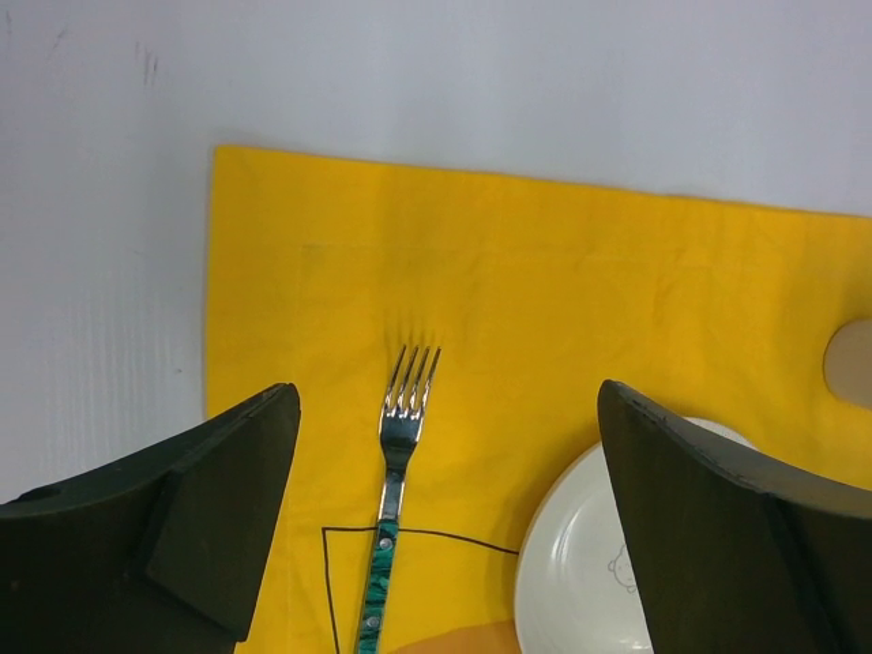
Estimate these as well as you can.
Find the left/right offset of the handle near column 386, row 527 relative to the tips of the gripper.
Left 3.2 cm.
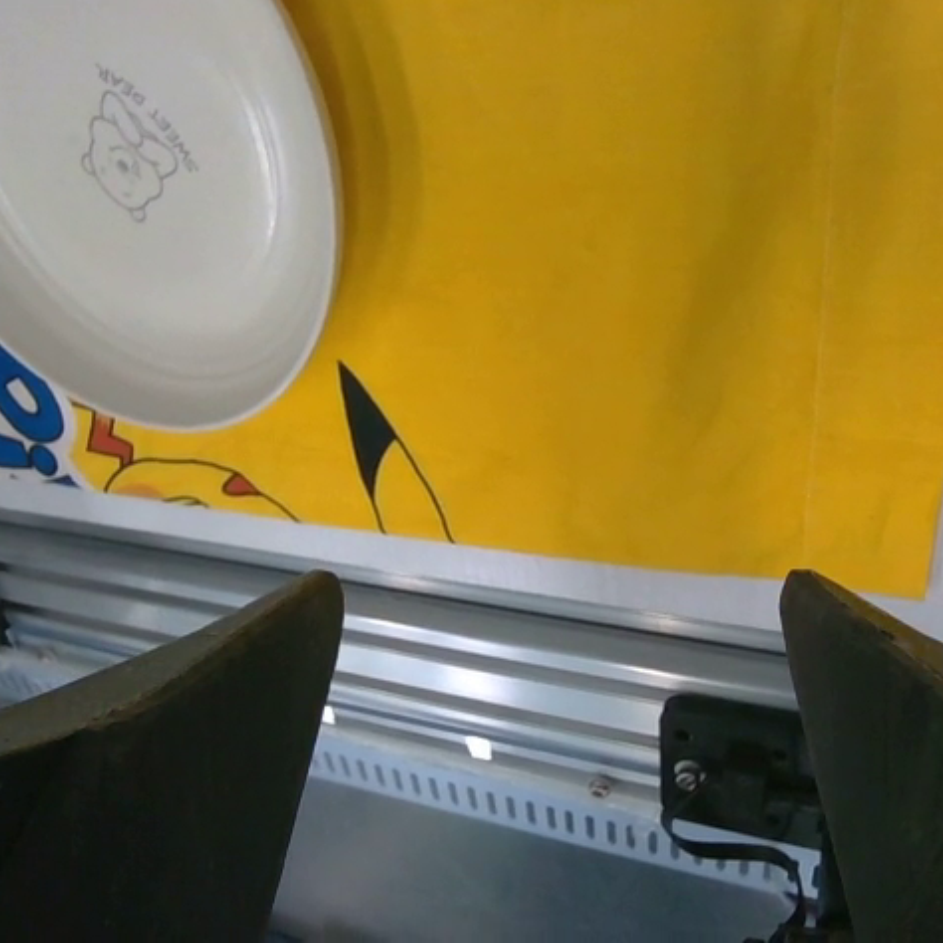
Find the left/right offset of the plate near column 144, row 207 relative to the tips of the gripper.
Left 15.6 cm.
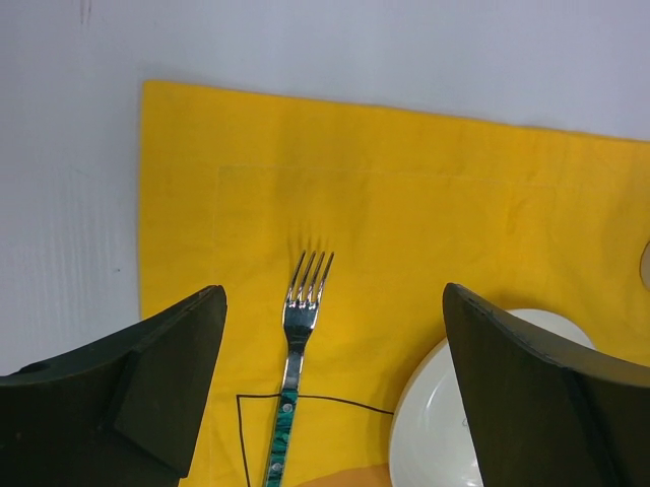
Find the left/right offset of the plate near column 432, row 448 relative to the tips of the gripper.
Right 8.1 cm.
